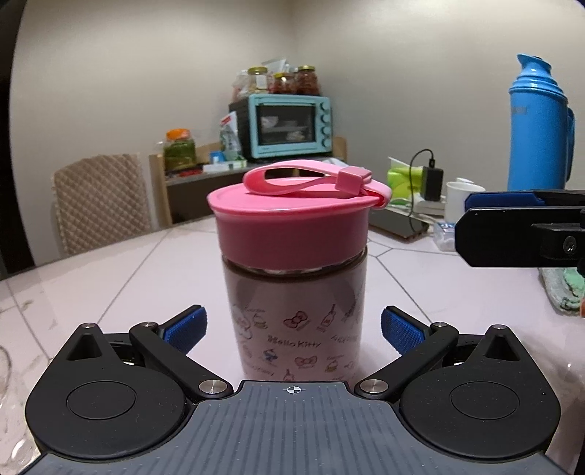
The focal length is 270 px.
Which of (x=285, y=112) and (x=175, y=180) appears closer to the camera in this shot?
(x=175, y=180)

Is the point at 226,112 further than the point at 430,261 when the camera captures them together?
Yes

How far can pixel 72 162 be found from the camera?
89.6 cm

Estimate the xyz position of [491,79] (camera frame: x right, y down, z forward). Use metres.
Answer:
(0.663, -0.542, 0.614)

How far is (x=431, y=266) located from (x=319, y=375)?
26.2 centimetres

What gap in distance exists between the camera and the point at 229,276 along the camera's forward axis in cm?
13.3

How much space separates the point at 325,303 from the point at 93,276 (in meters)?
0.399

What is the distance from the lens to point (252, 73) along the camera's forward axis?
1.042 m

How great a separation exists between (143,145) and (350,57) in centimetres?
105.0

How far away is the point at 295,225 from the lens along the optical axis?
0.359 feet

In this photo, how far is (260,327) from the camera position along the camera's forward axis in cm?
13.3

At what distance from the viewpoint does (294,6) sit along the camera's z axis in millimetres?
1204

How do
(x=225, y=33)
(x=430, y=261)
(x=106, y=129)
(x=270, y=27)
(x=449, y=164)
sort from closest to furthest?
(x=430, y=261), (x=449, y=164), (x=106, y=129), (x=225, y=33), (x=270, y=27)

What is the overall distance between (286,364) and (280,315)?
0.034 meters

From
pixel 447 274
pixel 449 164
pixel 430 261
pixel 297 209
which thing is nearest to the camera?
pixel 297 209

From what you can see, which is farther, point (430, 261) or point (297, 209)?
point (430, 261)

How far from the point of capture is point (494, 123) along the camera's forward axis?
0.667m

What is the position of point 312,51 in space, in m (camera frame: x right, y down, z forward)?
(0.106, -1.030, 1.231)

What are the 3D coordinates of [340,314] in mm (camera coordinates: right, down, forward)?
(23, 36, 132)

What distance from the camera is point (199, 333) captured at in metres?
0.125

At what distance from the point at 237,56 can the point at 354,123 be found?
71.7 centimetres

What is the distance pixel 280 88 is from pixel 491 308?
120.4 centimetres

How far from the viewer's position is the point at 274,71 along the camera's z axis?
1187 mm
